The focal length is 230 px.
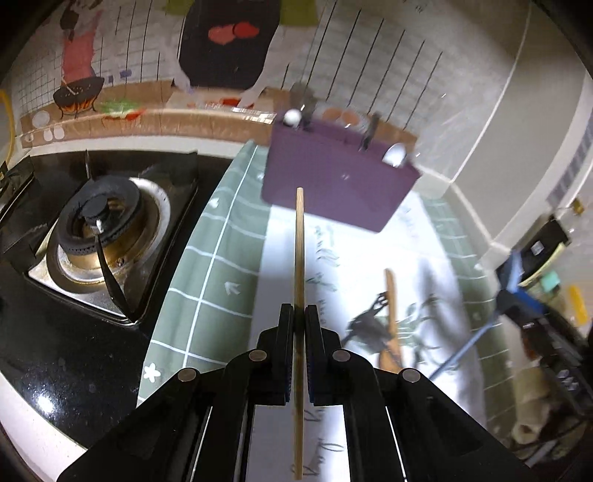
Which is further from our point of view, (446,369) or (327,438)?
(446,369)

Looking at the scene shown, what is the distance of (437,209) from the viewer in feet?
1.389

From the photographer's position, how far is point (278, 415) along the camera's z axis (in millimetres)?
146

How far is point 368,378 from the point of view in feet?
0.218

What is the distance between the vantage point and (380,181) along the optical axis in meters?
0.251

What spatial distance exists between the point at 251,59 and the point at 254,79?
39 mm

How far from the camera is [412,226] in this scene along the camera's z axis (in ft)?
1.164

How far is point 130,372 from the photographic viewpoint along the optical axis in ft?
0.415

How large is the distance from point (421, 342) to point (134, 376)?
0.285 meters

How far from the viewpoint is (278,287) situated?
0.729 ft

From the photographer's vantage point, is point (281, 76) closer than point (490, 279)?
Yes

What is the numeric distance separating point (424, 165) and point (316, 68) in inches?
11.93

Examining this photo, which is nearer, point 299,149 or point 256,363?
point 256,363

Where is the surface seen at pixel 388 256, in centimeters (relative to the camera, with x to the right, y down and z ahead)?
(12.3, 0.6, 29.2)

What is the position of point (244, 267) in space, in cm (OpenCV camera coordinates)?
(-5.2, 1.7, 22.4)

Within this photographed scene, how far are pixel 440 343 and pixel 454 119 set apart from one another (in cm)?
42.3

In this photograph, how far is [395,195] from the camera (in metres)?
0.265
